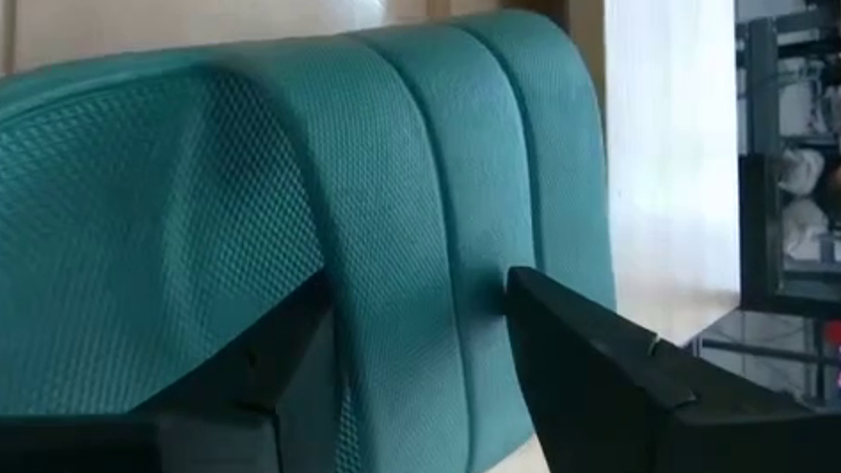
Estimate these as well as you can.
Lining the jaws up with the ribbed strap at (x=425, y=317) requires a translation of 0.004 m left and 0.000 m down.
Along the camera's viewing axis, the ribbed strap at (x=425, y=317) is 0.100 m out.
